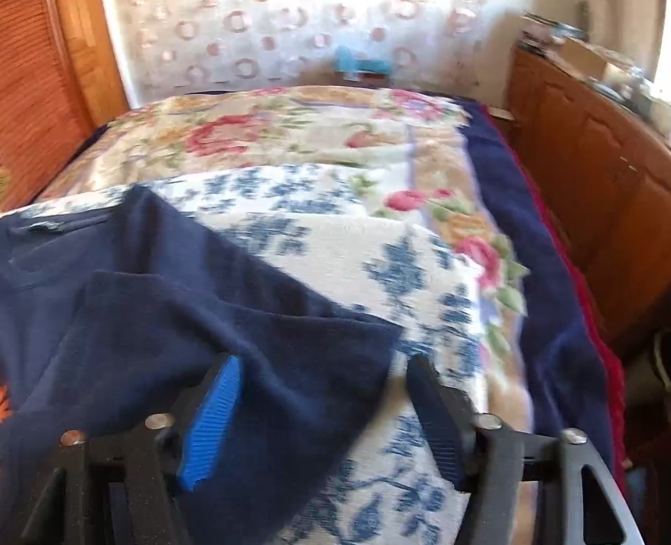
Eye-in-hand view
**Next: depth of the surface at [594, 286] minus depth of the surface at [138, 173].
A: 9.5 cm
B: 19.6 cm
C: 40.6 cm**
B

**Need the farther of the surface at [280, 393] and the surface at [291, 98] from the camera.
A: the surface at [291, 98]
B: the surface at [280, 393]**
A

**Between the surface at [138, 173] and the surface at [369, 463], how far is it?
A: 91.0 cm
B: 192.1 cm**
A

